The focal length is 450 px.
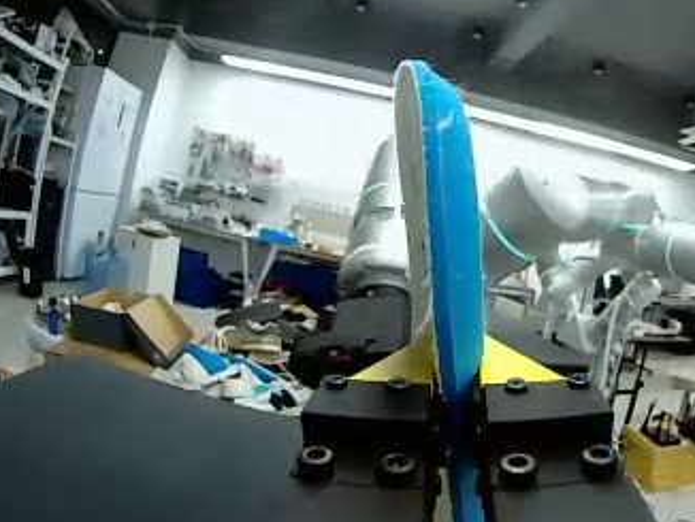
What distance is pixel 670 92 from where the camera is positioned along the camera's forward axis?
159.76 inches

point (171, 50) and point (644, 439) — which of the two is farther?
point (171, 50)

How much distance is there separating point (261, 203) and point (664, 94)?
497.1cm

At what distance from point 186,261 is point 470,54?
3624 mm

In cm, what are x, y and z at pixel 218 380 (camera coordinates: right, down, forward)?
(-37.8, 34.6, 122.9)

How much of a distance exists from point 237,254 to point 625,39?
4.512m

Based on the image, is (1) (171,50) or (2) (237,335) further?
(1) (171,50)

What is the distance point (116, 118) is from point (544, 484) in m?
4.567

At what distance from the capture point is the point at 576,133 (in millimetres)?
4511

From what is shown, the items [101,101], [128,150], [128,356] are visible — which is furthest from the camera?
[128,150]

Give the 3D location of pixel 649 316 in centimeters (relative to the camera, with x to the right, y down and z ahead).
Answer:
(166.0, 38.9, 213.4)

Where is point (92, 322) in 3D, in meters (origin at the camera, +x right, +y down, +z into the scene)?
(-0.852, 0.239, 1.318)

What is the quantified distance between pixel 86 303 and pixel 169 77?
3887mm

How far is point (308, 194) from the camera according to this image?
4872mm

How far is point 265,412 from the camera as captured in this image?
745 millimetres

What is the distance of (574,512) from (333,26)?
16.296 feet

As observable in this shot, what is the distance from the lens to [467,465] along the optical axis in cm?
9.7

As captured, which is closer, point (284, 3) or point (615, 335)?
point (615, 335)

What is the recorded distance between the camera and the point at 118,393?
65.5cm

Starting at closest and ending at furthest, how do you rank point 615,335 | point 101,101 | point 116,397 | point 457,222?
point 457,222 → point 116,397 → point 615,335 → point 101,101

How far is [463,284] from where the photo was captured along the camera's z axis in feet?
0.287

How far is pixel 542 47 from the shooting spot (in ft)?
13.424

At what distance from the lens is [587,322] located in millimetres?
1817
